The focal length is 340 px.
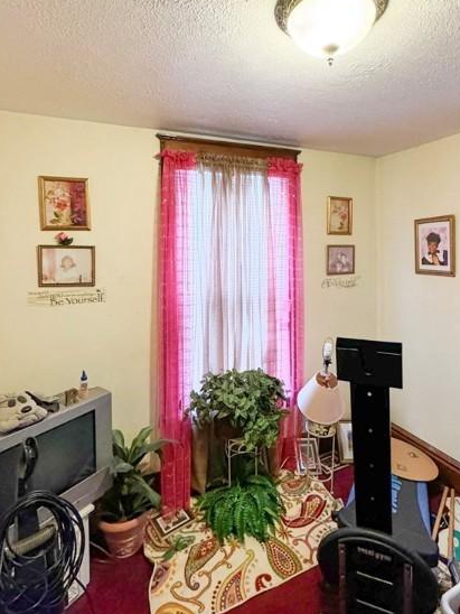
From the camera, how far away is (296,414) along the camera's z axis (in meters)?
2.76

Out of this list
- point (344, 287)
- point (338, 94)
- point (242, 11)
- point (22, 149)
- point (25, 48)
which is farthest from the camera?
point (344, 287)

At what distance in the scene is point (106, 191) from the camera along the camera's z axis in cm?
218

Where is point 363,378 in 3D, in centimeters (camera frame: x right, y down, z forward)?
(57, 29, 147)

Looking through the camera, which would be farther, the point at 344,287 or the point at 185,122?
the point at 344,287

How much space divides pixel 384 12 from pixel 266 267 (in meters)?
1.72

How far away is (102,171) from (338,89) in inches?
58.4

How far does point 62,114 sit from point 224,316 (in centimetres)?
160

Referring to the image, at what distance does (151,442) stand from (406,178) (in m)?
2.71

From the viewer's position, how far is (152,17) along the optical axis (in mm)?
1047

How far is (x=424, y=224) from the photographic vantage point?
2.44m

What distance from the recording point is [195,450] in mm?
2472

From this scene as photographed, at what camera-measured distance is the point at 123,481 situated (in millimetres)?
2200

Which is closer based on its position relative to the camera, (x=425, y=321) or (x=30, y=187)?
(x=30, y=187)

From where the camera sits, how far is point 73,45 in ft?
4.04

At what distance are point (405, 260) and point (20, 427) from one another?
8.90ft

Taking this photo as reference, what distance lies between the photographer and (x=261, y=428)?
2259mm

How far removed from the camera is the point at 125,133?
84.3 inches

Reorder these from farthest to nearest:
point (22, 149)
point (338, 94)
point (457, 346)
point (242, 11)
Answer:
point (457, 346), point (22, 149), point (338, 94), point (242, 11)

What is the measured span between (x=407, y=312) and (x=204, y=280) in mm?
1672

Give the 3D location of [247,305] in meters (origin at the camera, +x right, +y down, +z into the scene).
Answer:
(0.14, -0.03, 2.55)

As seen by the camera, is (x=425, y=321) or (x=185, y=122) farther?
(x=425, y=321)

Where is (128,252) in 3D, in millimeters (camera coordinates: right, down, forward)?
(-655, -375, 2293)
